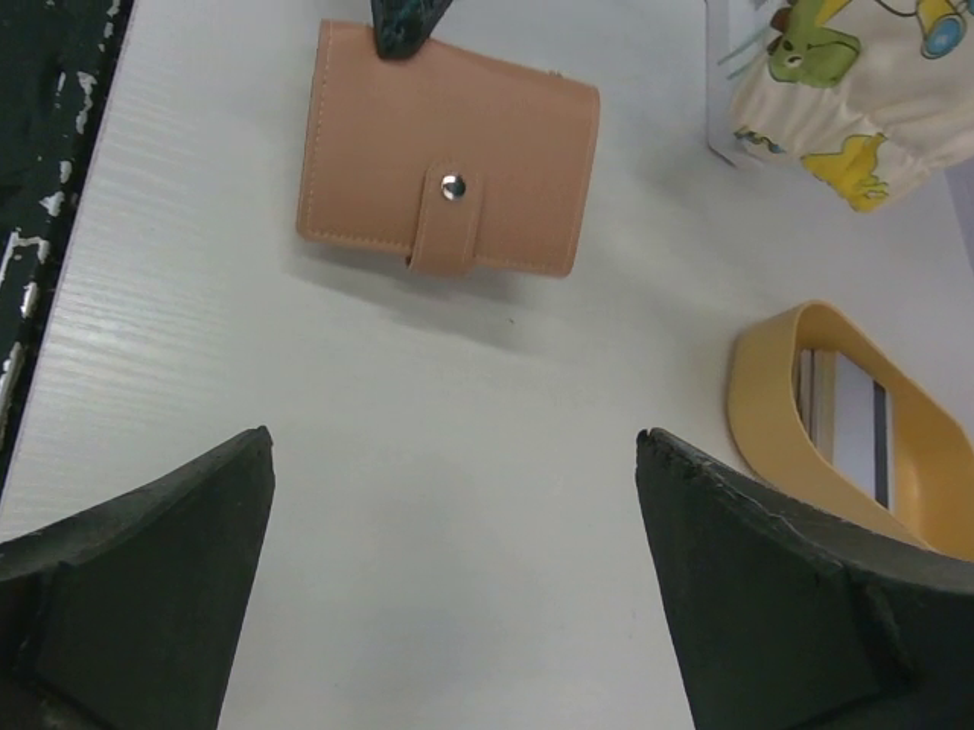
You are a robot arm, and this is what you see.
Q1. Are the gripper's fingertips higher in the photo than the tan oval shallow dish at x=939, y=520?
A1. yes

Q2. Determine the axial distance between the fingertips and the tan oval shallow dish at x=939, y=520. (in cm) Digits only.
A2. 10.0

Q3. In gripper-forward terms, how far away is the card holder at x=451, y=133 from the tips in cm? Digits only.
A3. 12.9

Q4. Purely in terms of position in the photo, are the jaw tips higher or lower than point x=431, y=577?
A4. higher

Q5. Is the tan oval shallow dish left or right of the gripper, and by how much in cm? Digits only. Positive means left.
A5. -30.0

